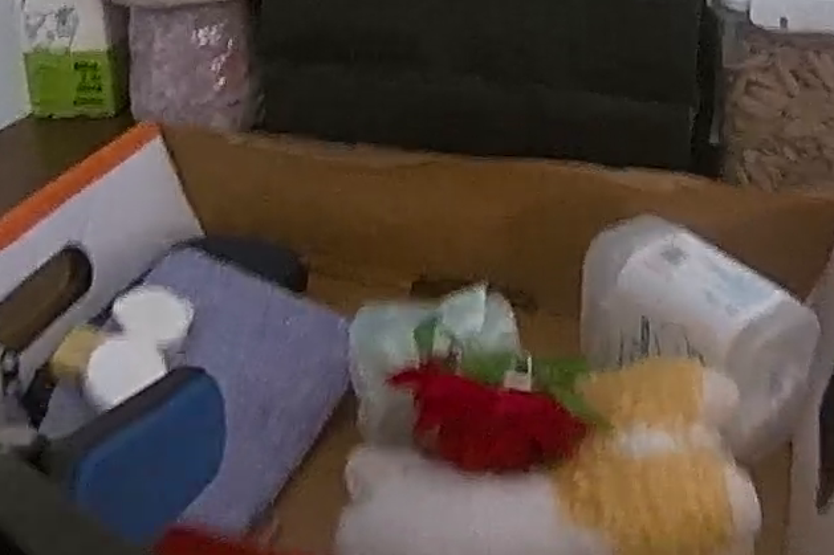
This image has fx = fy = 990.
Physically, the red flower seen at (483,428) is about 0.047m in length.
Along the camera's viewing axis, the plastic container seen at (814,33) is 0.481m out.
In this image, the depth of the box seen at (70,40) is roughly 0.631m.
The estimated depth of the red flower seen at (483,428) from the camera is 0.274m.
